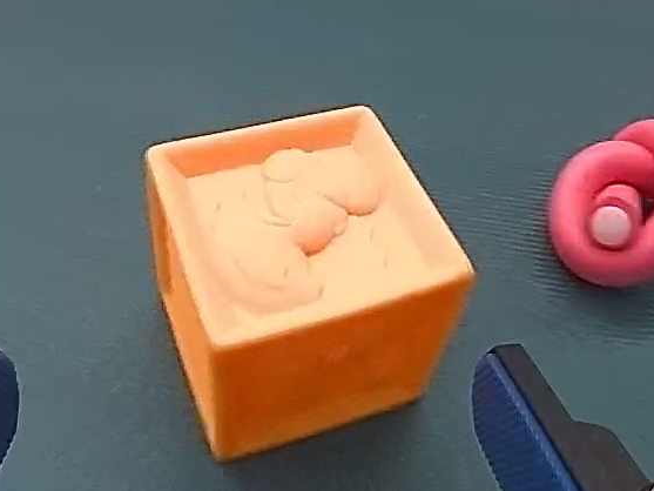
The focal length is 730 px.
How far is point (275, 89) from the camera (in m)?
0.26
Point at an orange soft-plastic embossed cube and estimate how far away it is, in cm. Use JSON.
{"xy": [314, 278], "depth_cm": 13.8}
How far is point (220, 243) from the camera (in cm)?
14.3
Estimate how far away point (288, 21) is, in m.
0.30
